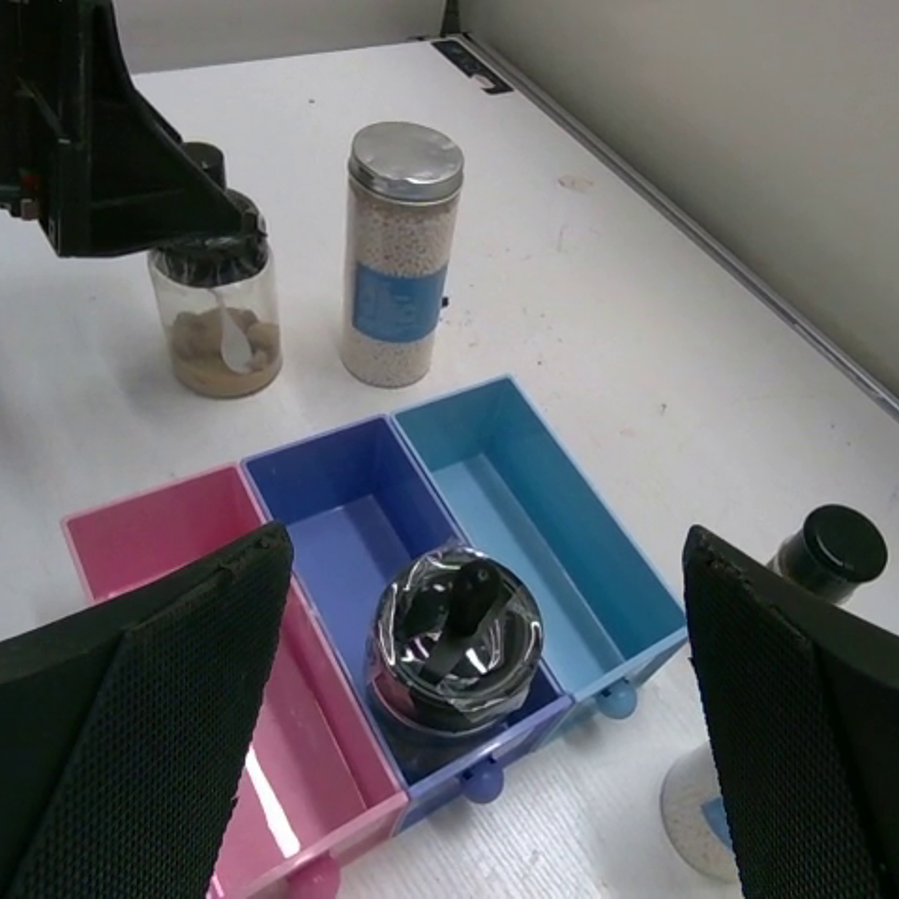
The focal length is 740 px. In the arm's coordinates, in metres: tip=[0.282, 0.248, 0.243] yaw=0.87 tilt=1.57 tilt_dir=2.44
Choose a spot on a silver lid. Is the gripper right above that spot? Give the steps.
Silver lid: at (399, 160)
Going straight down, the gripper lands at: (407, 775)
Offset right in the picture: about -0.039 m
Offset up in the picture: about 0.267 m
Picture right, in the arm's axes = (cos(yaw), sin(yaw)) = (cos(0.87), sin(0.87)) = (0.645, 0.764)
Picture up, in the arm's axes = (-sin(yaw), cos(yaw)) = (-0.764, 0.645)
Move = offset right * picture right + offset up * picture up = -0.039 * (0.645, 0.764) + 0.267 * (-0.764, 0.645) = (-0.229, 0.142) m
Target = tip + move = (0.282, 0.248) + (-0.229, 0.142) = (0.053, 0.390) m
Distance to move = sqrt((-0.229)^2 + 0.142^2) = 0.269 m
Lined up (within 0.02 m)? 0.269 >= 0.02, so no
